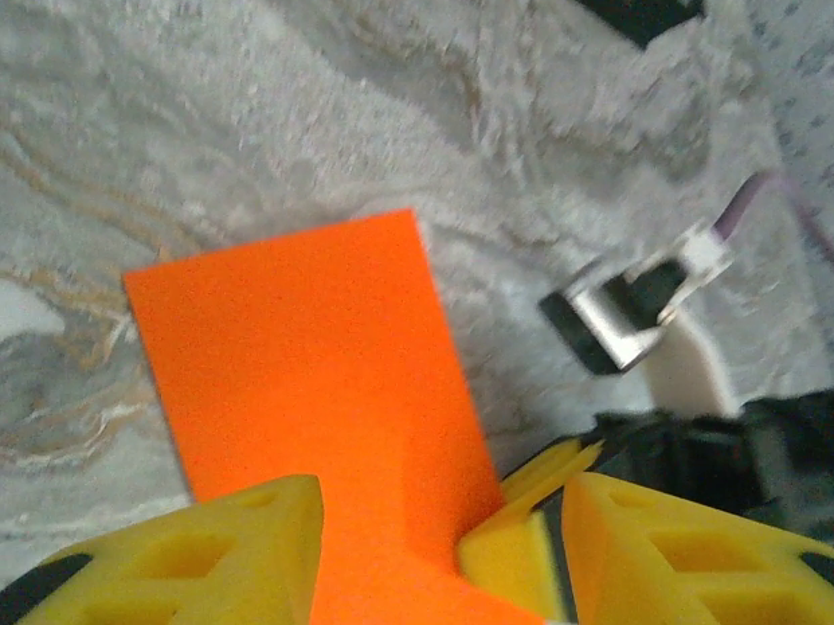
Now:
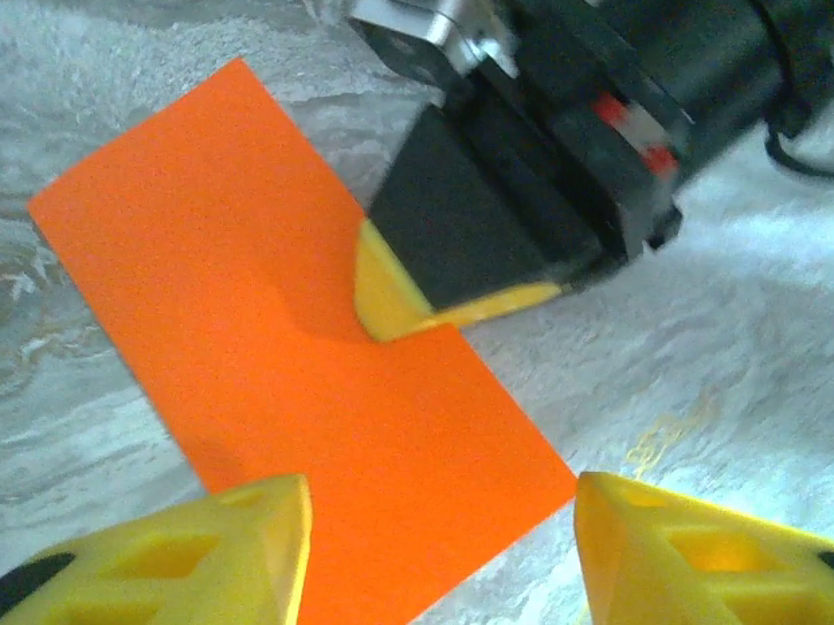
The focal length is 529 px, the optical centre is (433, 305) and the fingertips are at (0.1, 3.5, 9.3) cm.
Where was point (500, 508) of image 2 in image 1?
out of view
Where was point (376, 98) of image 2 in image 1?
[497, 251]
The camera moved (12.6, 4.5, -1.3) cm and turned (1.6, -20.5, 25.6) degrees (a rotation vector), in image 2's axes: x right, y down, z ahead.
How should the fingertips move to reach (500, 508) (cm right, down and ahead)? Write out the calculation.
Match in image 1: out of view, so can't triangulate
Depth ~ 16.7 cm
Right of the camera = (x - centre x) * depth / focal length = (500 - 433) * 16.7 / 529 = 2.1 cm
Down from the camera = (y - centre y) * depth / focal length = (508 - 305) * 16.7 / 529 = 6.4 cm
From the fingertips = (right, down, depth) - fingertips = (2.1, 6.4, 16.7) - (0.1, 3.5, 9.3) = (2.0, 2.9, 7.4) cm
Between the fingers? no
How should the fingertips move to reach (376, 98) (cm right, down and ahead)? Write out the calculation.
Match in image 1: (497, 251)
Lens distortion: small
With the camera's turn undone = (497, 251) rotated by (-1.6, 20.5, -25.6) degrees = (668, 191)
Shift in x = 668 - 376 = 292 px
Pixels from centre = 668 - 433 = 235 px
Depth = (focal length * move right - pixels from centre * move ahead) / shift = (529 * 12.6 - 235 * (-1.3)) / 292 = (6665.4 - (-305.5)) / 292 = 6970.9 / 292 = 23.9 cm
Right of the camera = (x - centre x) * depth / focal length = (376 - 433) * 23.9 / 529 = -2.6 cm
Down from the camera = (y - centre y) * depth / focal length = (98 - 305) * 23.9 / 529 = -9.4 cm
From the fingertips = (right, down, depth) - fingertips = (-2.6, -9.4, 23.9) - (0.1, 3.5, 9.3) = (-2.7, -12.9, 14.6) cm
Between the fingers? no
